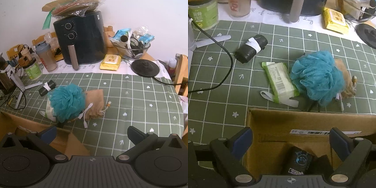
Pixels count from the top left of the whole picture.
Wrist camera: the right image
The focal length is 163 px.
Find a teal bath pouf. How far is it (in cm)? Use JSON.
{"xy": [315, 76], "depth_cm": 33.7}
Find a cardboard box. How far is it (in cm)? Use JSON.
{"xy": [325, 122], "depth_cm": 22.6}
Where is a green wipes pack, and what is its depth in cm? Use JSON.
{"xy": [280, 81], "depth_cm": 38.8}
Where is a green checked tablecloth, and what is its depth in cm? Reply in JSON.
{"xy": [205, 100], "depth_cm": 34.6}
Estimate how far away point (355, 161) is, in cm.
6.9
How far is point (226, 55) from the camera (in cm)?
41.6
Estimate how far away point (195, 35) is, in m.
0.428
